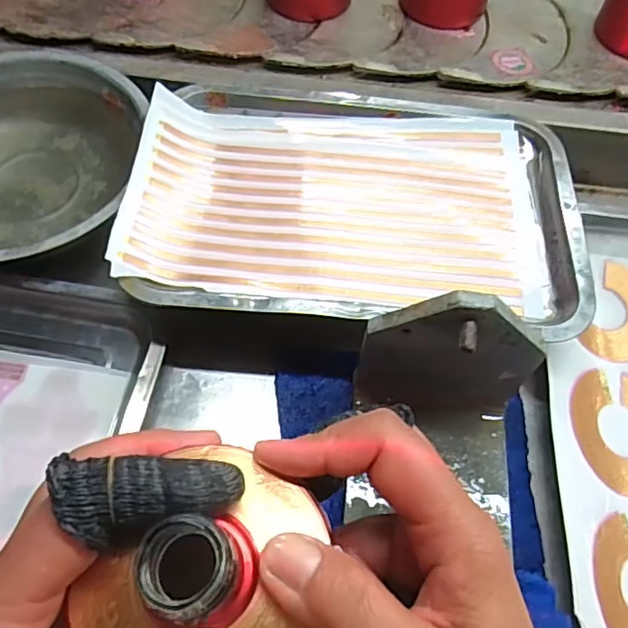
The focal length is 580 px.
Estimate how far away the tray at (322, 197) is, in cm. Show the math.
Opposite edges: (120, 203), (587, 246)
Physical size ≈ 33.4 cm
Size in pixels = √((587 − 120)² + (246 − 203)²) = 469 px
Distance = focal length × physical size / size in pixels = 580 × 33.4 / 469 = 41.3 cm
